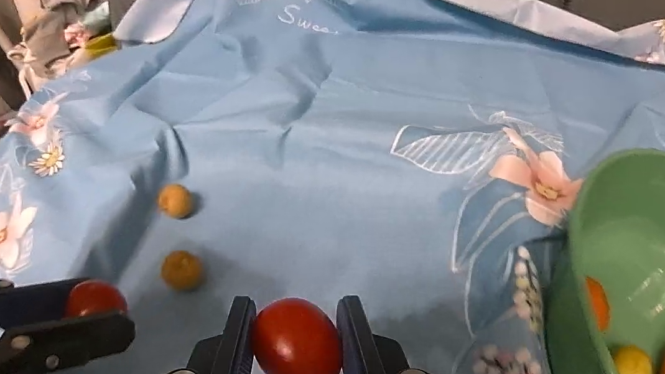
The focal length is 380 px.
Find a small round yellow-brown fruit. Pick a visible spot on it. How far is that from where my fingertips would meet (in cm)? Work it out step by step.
Where the fingertips would meet: pixel (299, 314), depth ≈ 12.9 cm
Small round yellow-brown fruit: pixel (181, 272), depth ≈ 23.3 cm
Ahead = object depth - fingertip depth = 23.3 - 12.9 = 10.4 cm
Right of the fingertips ≈ -7.3 cm
Down from the fingertips ≈ 0.3 cm
Distance = √(ahead² + right² + down²) = √(10.4² + (-7.3)² + 0.3²) = 12.7 cm
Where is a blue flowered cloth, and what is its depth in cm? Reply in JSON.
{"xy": [365, 131], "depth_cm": 28.5}
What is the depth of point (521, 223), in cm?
20.3
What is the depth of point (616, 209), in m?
0.191
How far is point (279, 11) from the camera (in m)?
0.493
